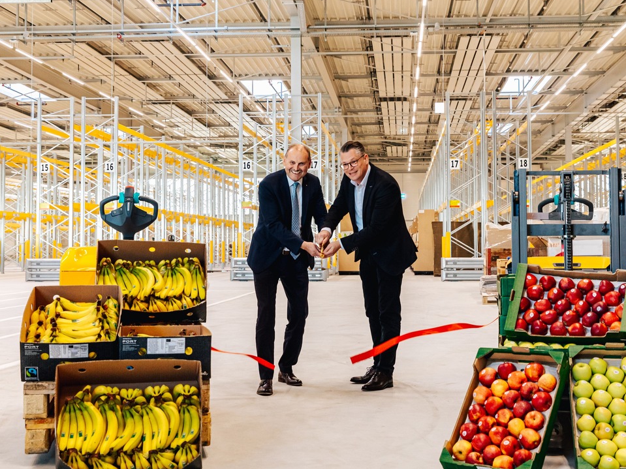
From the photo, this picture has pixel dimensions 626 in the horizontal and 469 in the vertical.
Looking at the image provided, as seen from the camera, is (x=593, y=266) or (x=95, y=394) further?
(x=593, y=266)

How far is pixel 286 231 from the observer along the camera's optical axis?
4251mm

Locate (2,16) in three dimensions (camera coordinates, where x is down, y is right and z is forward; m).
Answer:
(-5.54, -7.89, 16.20)

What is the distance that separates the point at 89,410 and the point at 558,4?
51.6 ft

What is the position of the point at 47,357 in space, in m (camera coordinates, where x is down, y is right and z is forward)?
(0.56, -1.21, 2.91)

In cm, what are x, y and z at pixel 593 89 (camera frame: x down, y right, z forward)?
(-516, 997, 2200)

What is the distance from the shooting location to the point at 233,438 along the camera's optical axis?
331cm

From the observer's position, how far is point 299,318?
452 cm

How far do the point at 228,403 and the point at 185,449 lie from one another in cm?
133

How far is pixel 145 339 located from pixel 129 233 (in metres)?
1.21

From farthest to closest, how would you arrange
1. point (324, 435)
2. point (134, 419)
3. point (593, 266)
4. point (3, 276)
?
point (3, 276) → point (593, 266) → point (324, 435) → point (134, 419)

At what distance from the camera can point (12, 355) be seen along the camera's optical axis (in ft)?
19.1

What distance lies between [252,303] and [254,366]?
18.7ft

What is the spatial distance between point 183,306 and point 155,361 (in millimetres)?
797

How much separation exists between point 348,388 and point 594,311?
1773 millimetres

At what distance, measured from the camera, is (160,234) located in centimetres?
2294

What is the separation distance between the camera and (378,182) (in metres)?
4.46

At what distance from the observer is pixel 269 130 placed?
24.6 metres

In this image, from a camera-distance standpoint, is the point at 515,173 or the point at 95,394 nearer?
the point at 95,394

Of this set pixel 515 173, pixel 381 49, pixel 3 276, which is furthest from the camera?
pixel 3 276

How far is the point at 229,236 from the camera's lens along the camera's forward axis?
111 ft

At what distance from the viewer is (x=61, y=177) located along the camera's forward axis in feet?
107

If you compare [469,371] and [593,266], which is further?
[593,266]
